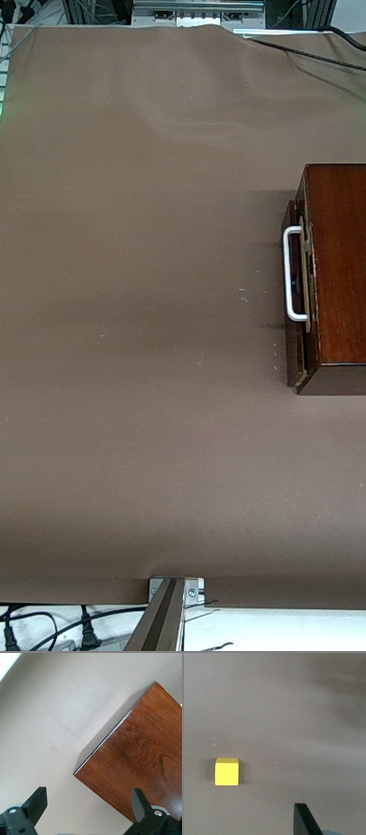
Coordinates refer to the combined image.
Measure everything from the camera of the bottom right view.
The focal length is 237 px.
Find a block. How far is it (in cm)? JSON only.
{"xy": [226, 771], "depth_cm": 50.2}
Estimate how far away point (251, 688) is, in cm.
53.7
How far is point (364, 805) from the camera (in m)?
0.563
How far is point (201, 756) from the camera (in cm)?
55.3
